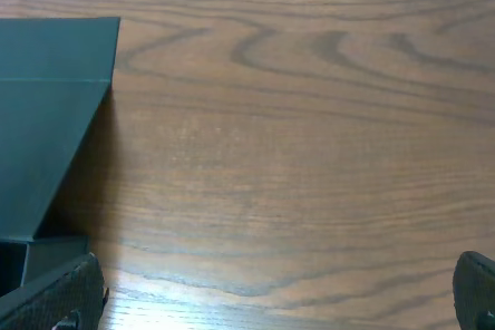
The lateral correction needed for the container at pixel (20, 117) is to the left.
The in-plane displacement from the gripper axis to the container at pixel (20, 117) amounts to 26.8 cm left and 5.6 cm down.
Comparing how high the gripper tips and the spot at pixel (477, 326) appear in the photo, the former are higher.
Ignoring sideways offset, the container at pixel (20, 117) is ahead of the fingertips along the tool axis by 28.3 cm.
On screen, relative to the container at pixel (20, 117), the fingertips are lower.
